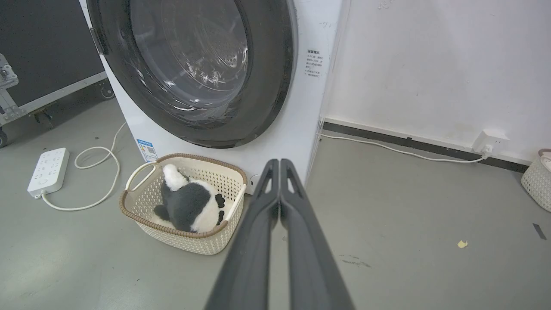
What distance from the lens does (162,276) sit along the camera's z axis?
52.3cm

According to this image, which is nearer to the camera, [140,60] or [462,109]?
[140,60]

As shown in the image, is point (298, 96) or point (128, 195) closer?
point (298, 96)

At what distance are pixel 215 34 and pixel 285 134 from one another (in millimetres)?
264

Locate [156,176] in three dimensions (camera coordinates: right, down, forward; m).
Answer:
(-0.354, 0.071, 0.627)

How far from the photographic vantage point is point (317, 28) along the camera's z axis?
0.351m

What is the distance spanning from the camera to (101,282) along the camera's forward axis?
50.4 cm

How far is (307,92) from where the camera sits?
16.64 inches

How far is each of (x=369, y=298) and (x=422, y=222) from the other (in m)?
0.325

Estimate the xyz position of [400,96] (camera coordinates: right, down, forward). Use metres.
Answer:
(0.518, -0.229, 0.853)

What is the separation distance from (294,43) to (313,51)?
0.049 metres

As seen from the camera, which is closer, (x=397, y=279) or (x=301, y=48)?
(x=301, y=48)

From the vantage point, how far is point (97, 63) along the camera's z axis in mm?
1089

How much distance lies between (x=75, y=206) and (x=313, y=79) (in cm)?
83.6

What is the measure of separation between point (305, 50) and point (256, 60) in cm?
9.0

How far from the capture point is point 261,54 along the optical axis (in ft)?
1.208

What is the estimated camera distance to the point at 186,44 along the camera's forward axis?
0.486 meters

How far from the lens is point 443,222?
0.674m

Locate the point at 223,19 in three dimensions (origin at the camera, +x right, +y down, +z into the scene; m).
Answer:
(-0.102, -0.269, 0.420)

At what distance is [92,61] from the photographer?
3.483 feet

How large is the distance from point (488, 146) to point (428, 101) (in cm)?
30.3

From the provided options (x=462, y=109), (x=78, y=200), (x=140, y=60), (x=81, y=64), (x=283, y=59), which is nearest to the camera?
(x=283, y=59)

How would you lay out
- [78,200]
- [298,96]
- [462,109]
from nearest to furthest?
[298,96], [78,200], [462,109]
